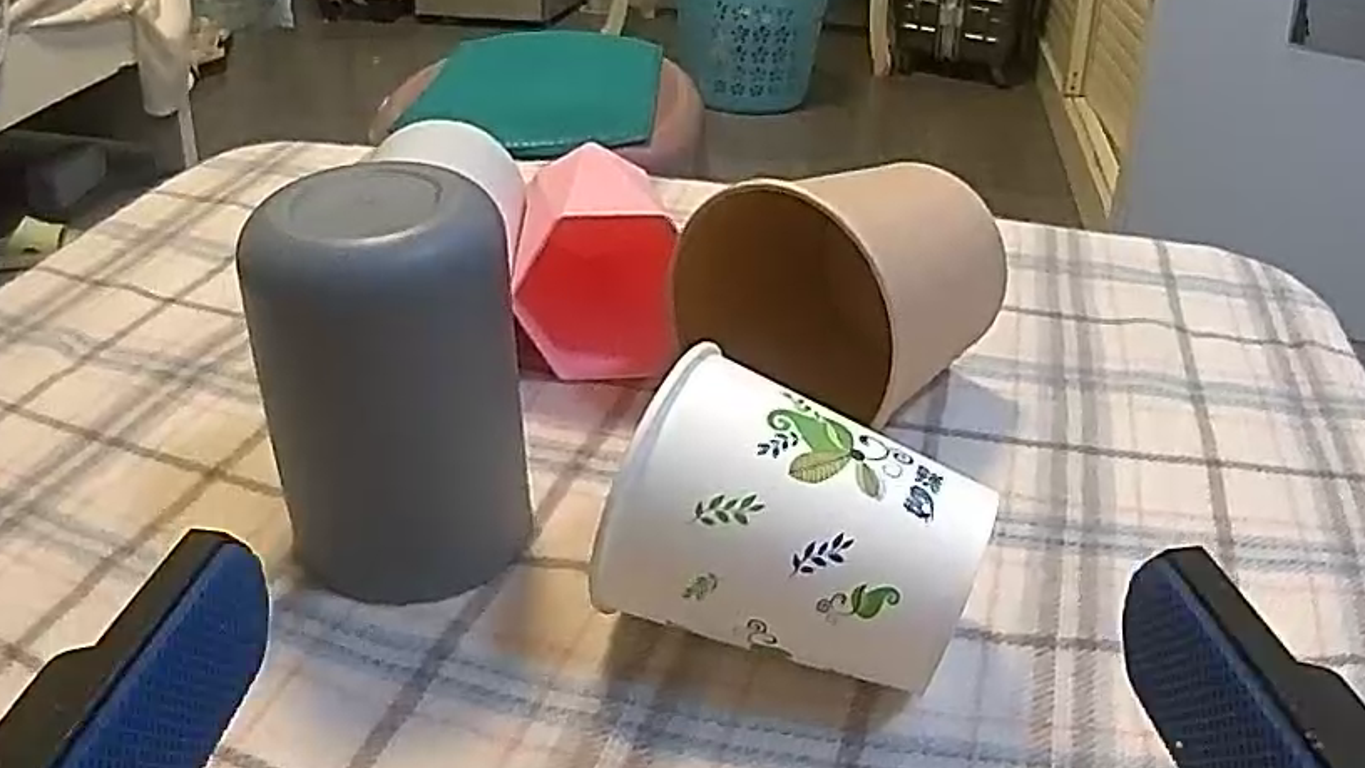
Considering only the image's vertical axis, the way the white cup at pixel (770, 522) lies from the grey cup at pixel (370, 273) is down.
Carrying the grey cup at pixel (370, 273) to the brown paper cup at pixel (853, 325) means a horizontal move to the right in the frame.
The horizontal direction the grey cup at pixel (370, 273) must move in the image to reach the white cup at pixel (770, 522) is right.
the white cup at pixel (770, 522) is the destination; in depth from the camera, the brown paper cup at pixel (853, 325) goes closer
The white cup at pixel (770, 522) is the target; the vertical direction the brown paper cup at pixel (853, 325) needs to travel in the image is down.
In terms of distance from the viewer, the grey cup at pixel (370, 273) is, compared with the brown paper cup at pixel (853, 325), closer.
